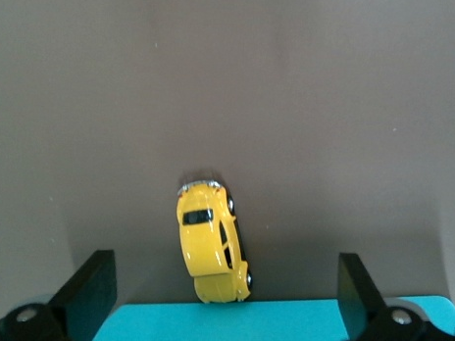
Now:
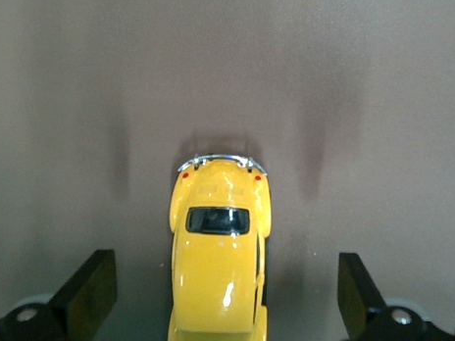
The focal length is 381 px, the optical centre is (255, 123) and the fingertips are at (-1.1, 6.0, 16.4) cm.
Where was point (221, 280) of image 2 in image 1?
[204, 247]
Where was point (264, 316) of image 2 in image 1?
[244, 264]
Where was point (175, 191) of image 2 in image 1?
[177, 205]
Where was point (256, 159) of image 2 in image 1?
[218, 180]
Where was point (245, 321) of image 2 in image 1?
[222, 267]
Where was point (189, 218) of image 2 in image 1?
[184, 218]
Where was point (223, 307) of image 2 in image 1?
[208, 261]
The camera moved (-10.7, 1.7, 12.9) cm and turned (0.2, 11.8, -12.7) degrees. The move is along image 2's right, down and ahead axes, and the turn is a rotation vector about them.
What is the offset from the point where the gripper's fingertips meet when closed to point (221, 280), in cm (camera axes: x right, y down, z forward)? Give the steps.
In image 1: (204, 247)
Lens distortion: small
With the camera's turn undone = (204, 247) rotated by (-0.2, -11.8, 12.7) degrees = (93, 232)
Disparity in x = 93 - 221 = -128 px
Pixels from centre = 93 - 255 = -162 px
Depth = (focal length × move right - pixels from centre × move ahead) / disparity = (381 × (-10.7) - (-162) × 12.9) / (-128) = (-4076.7 - (-2089.8)) / (-128) = -1986.9 / (-128) = 15.5 cm
Right of the camera = (x - centre x) × depth / focal length = (221 - 255) × 15.5 / 381 = -1.4 cm
Down from the camera = (y - centre y) × depth / focal length = (280 - 123) × 15.5 / 381 = 6.4 cm
From the fingertips = (right, down, depth) - fingertips = (-1.4, 6.4, 15.5) - (-1.1, 6.0, 16.4) = (-0.3, 0.4, -0.9) cm
Between the fingers? yes
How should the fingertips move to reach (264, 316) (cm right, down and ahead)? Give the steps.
In image 1: (244, 264)
Lens distortion: small
With the camera's turn undone = (244, 264) rotated by (-0.2, -11.8, 12.7) degrees = (132, 256)
Disparity in x = 132 - 264 = -132 px
Pixels from centre = 132 - 255 = -123 px
Depth = (focal length × move right - pixels from centre × move ahead) / disparity = (381 × (-10.7) - (-123) × 12.9) / (-132) = (-4076.7 - (-1586.7)) / (-132) = -2490 / (-132) = 18.9 cm
Right of the camera = (x - centre x) × depth / focal length = (264 - 255) × 18.9 / 381 = 0.4 cm
Down from the camera = (y - centre y) × depth / focal length = (316 - 123) × 18.9 / 381 = 9.6 cm
From the fingertips = (right, down, depth) - fingertips = (0.4, 9.6, 18.9) - (-1.1, 6.0, 16.4) = (1.5, 3.6, 2.5) cm
Between the fingers? no
